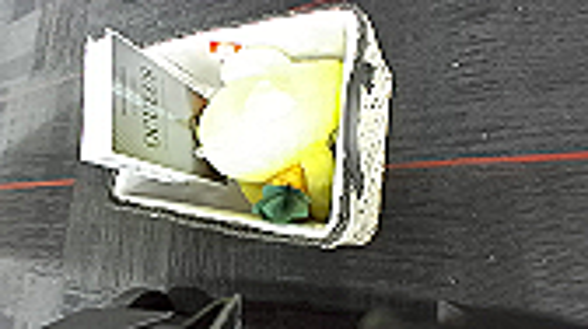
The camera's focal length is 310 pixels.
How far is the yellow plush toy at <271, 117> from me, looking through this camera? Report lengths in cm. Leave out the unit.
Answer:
37.0
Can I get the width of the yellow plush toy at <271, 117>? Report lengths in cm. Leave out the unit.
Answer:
17.3
